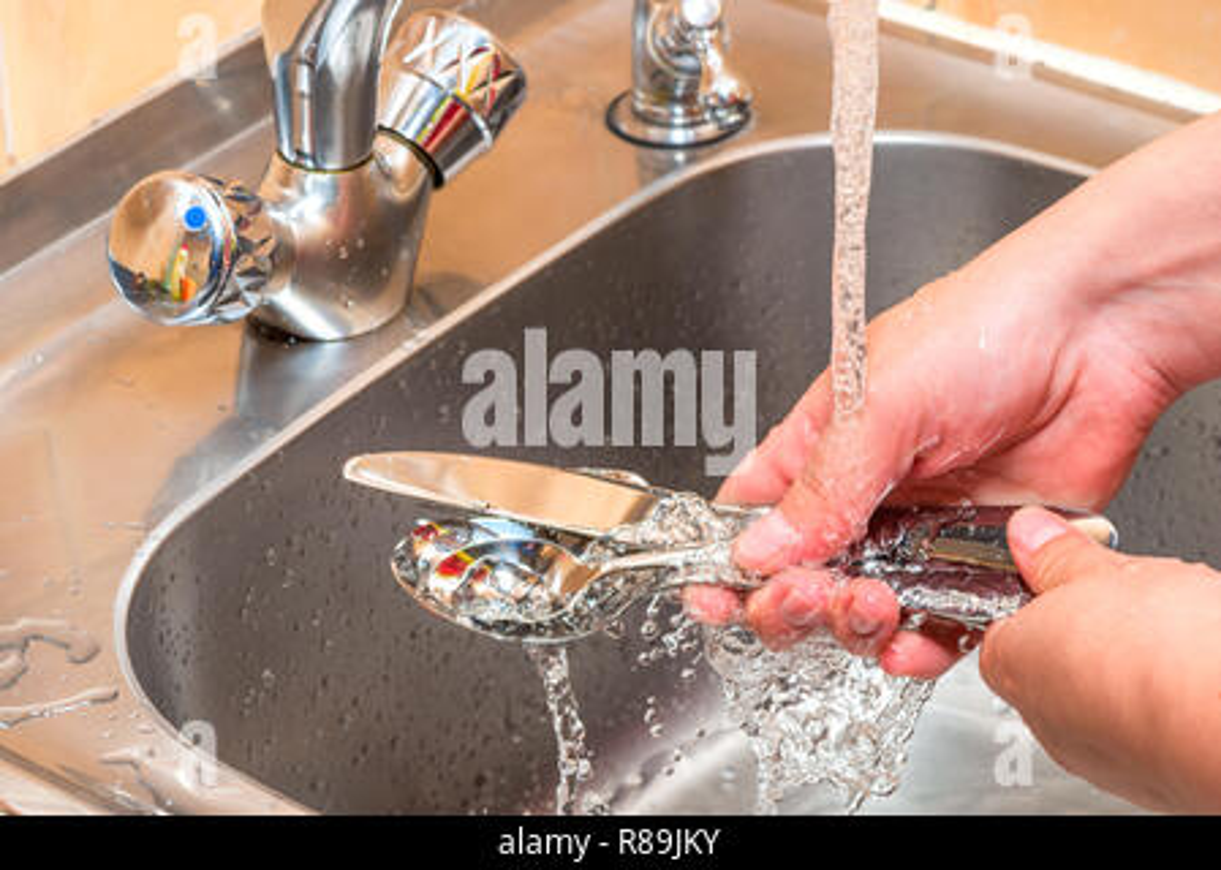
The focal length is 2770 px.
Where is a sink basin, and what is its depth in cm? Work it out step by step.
Location: (474, 700)
Opposite edges: (172, 724), (1078, 178)
Span in the image = sqrt((1078 - 172)^2 + (724 - 178)^2) = 1058 px
Physical span ≈ 33.9 cm
Distance from the camera = focal length * physical span / span in the image = 2770 * 33.9 / 1058 = 88.8 cm
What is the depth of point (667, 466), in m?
0.950
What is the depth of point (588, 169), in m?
0.949
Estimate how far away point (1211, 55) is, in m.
0.996
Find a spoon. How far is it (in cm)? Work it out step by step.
Location: (545, 580)
Opposite edges: (395, 575), (760, 583)
Span in the image = sqrt((760 - 395)^2 + (583 - 575)^2) = 365 px
Physical span ≈ 10.2 cm
Distance from the camera = focal length * physical span / span in the image = 2770 * 10.2 / 365 = 77.4 cm
